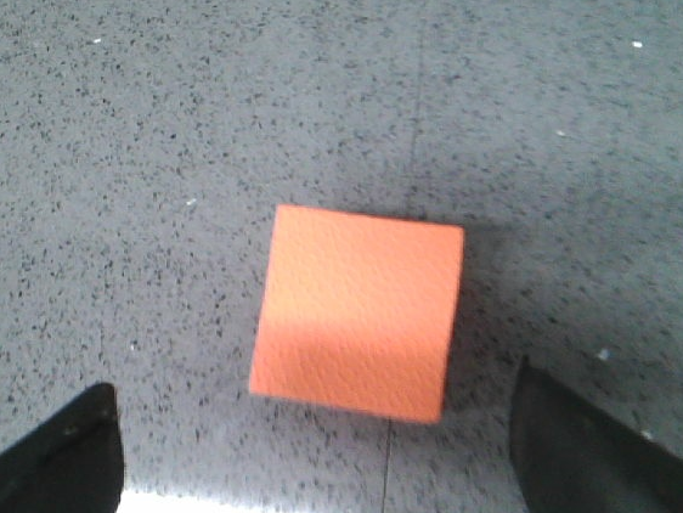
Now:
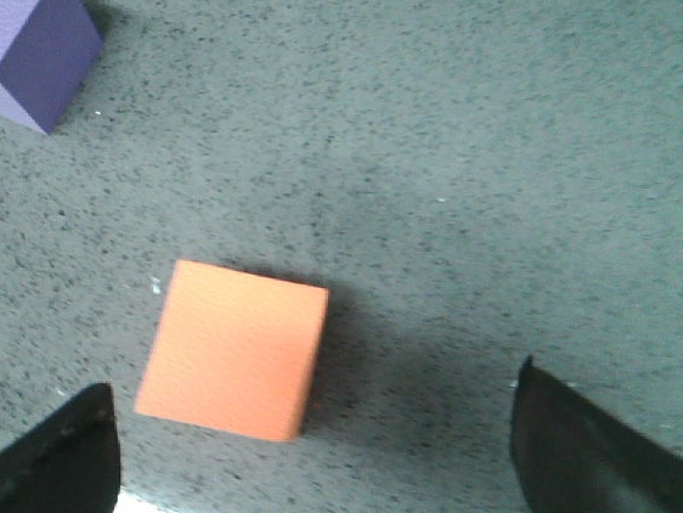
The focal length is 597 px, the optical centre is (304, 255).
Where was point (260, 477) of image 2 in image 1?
out of view
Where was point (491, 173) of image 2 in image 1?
[141, 1]
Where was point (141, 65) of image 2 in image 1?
out of view
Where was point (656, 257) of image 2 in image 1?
[316, 37]
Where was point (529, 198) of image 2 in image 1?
[181, 16]
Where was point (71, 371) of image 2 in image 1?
out of view
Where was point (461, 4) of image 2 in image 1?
out of view
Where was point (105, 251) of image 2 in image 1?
out of view
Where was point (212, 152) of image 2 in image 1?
out of view
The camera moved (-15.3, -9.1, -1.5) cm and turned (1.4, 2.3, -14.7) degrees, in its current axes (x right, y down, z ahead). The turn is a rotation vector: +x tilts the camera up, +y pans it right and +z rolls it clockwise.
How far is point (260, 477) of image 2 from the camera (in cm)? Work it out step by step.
Same point in image 1: out of view, so can't triangulate
Depth ≈ 27.1 cm
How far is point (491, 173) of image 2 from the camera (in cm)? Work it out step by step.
Same point in image 1: (141, 1)
Lens distortion: small
Corrected for the turn = (141, 1) rotated by (-1.4, -2.3, 14.7) degrees = (185, -20)
Shift in x = 185 − 491 = -306 px
Pixels from centre = 185 − 304 = -119 px
Depth = (focal length × move right − pixels from centre × move ahead) / shift = (597 × (-15.3) − (-119) × (-1.5)) / (-306) = (-9134.1 − 178.5) / (-306) = -9312.6 / (-306) = 30.4 cm
